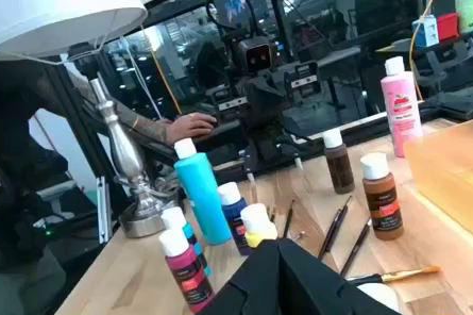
Operator: If a sideways scanning beam hits the pink bottle at (398, 81) after the yellow bottle at (260, 229), is it travelling toward the left or right?
Robot: Right.
Operator: In this photo, which way should my eyes move to go from the yellow bottle at (260, 229) to the pink bottle at (398, 81), left or right?
Robot: Right.
Operator: Considering only the pink bottle at (398, 81) and the brown bottle at (379, 180), is the pink bottle at (398, 81) in the foreground or the background?
Robot: The background.
Operator: Which wording, farther from or closer to, turns 'the pink bottle at (398, 81) is ___ the lens than the brown bottle at (379, 180)' into a correct statement?
Robot: Farther from.
Operator: In a selfie-style mirrored version of this photo, is the brown bottle at (379, 180) on the left side?
Robot: Yes.
Operator: In a Cartesian frame with y pointing up over the image, would subtracting the y of the yellow bottle at (260, 229) from the y of the brown bottle at (379, 180) give a negative or positive number?
Robot: Positive.
